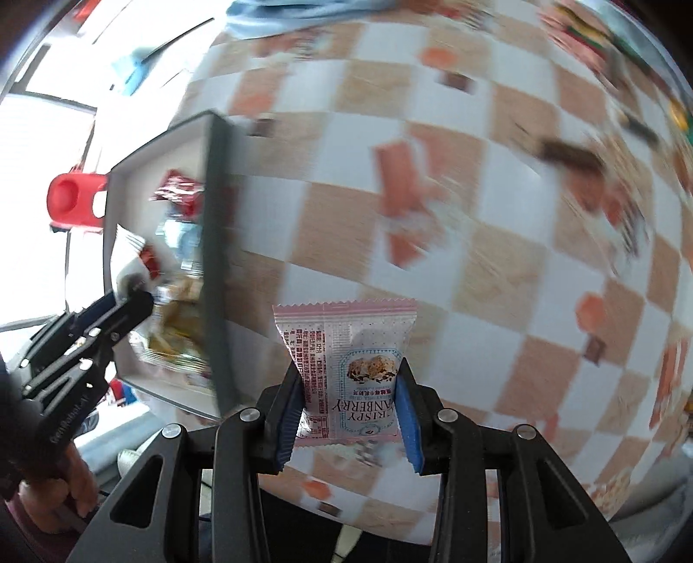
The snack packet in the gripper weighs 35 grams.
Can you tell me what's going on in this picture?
A gripper is holding a small snack packet above a checkered tablecloth, with an open grey box of wrapped items to the left.

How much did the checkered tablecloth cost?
I can't tell the tablecloth's price from the photo.

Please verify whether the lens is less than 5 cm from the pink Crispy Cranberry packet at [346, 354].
no

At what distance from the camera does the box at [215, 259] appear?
25.0 cm

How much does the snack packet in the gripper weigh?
The snack packet weighs 35 grams.

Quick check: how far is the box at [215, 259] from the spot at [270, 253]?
6.3 cm

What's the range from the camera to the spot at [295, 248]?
24.0 cm

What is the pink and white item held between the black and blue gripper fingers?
It is a small sealed snack packet with a picture of food on its label.

